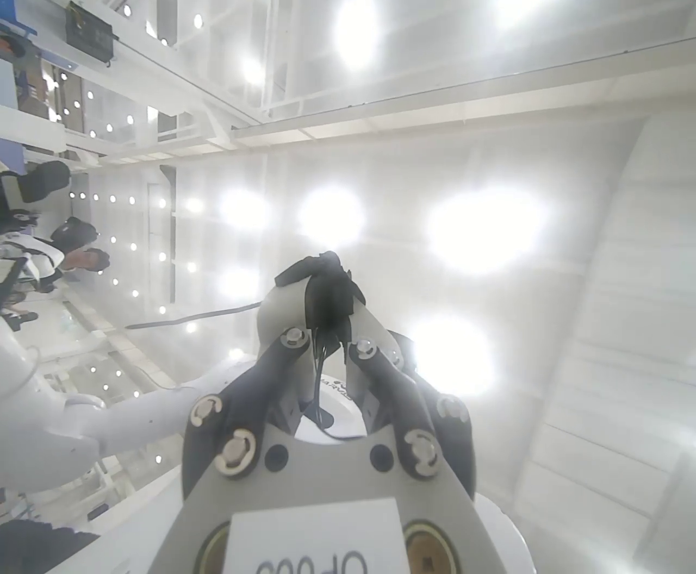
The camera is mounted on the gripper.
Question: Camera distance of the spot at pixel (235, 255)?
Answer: 6.0 meters.

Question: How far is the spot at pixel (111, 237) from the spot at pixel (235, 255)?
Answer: 4.0 meters.

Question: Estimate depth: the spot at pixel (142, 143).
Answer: 5.9 meters.

